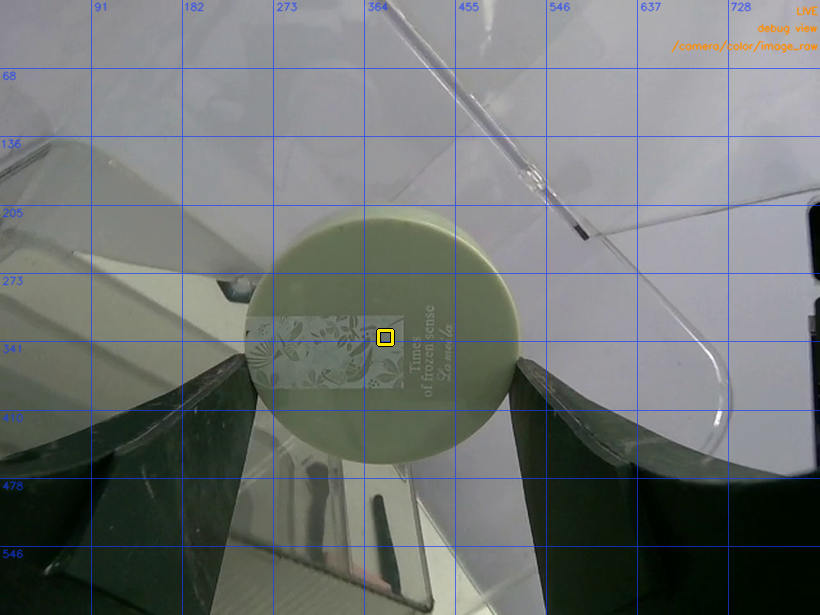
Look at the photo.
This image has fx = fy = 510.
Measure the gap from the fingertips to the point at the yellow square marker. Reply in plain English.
The separation between the fingertips and the point at the yellow square marker measures 2 centimeters.
